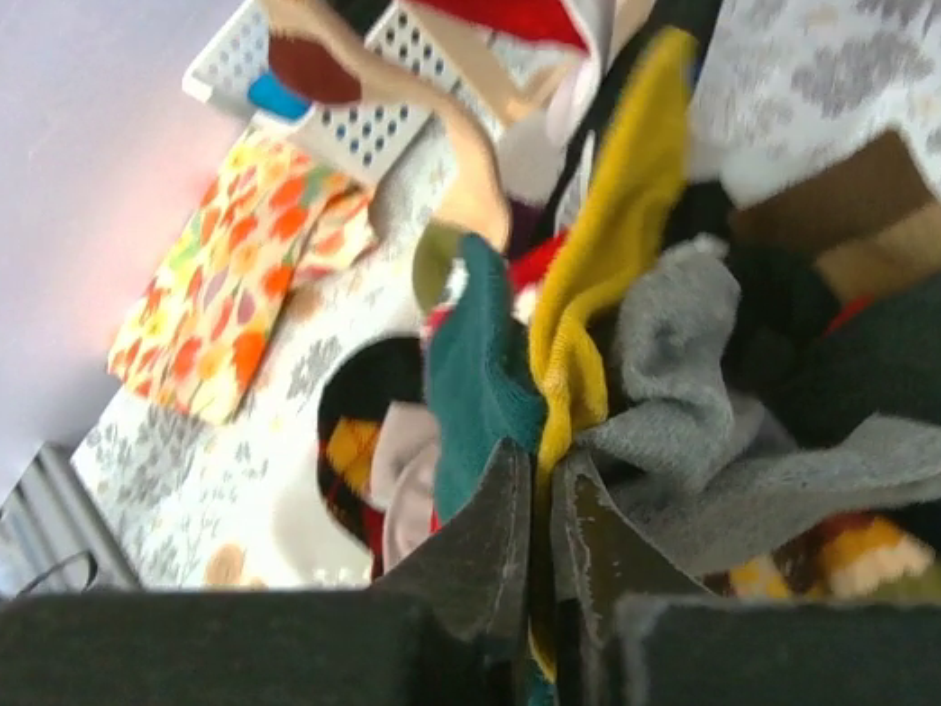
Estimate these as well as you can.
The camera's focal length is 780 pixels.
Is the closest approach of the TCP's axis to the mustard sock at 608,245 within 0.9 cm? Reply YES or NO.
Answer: NO.
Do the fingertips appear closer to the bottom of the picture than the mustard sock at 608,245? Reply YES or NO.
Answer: YES.
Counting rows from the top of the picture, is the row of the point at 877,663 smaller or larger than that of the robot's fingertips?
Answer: Larger.
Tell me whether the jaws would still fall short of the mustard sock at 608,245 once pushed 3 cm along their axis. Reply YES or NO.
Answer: YES.
